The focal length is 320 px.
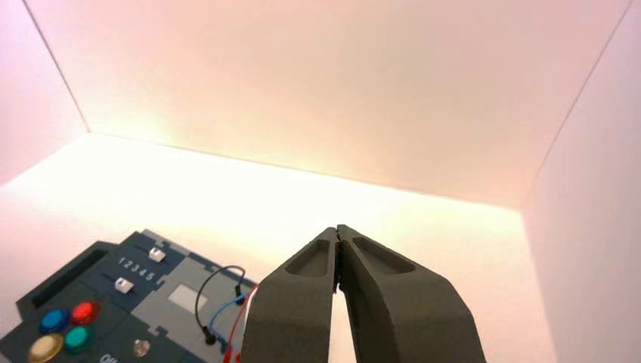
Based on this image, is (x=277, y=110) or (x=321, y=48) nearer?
(x=321, y=48)

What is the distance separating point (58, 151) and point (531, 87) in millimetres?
1058

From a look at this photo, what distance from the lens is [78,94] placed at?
2.662ft

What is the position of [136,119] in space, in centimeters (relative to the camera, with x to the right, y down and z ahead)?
(-45.1, -16.0, 80.5)

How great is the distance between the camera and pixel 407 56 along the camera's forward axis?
53.7 cm

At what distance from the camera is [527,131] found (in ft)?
1.818

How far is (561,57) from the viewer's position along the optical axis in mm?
478

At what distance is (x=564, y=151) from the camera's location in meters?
0.518

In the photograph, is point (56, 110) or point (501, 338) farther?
point (56, 110)

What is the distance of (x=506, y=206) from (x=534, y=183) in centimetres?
7.1

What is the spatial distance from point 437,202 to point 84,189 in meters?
0.770

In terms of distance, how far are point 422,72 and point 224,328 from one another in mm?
495

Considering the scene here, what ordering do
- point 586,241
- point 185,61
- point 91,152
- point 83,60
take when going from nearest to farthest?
point 586,241, point 185,61, point 83,60, point 91,152

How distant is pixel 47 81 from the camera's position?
2.507ft

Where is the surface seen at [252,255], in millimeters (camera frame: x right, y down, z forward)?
(-111, 129, 569)

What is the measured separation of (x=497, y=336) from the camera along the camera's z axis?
1.511ft

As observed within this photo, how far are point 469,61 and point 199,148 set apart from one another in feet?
2.037

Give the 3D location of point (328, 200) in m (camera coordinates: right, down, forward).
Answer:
(0.027, 0.037, 0.680)

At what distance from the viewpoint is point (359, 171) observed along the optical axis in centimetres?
70.5

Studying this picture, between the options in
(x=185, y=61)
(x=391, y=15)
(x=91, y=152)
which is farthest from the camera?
(x=91, y=152)

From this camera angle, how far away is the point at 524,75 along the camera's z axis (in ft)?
1.659

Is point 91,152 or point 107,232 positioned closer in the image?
point 107,232

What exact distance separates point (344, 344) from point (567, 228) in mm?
376
